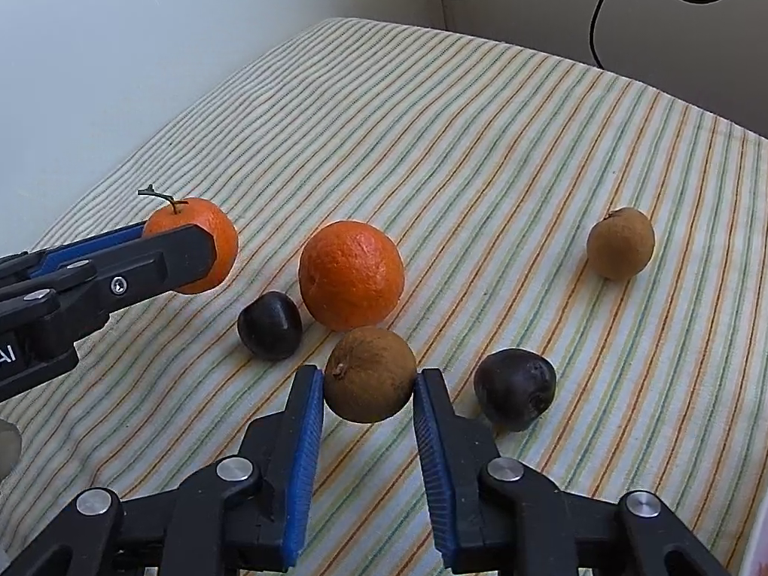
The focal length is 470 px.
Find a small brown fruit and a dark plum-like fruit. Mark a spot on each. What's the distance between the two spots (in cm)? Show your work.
Small brown fruit: at (370, 374), depth ≈ 11.0 cm
Dark plum-like fruit: at (269, 325), depth ≈ 16.4 cm
Gap in the image plane ≈ 3.5 cm
Depth gap = 16.4 - 11.0 = 5.4 cm
Distance = √(gap in the image plane² + depth gap²) = √(3.5² + 5.4²) = 6.4 cm
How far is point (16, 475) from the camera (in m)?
0.15
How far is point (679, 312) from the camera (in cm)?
14.0
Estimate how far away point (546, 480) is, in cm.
7.2
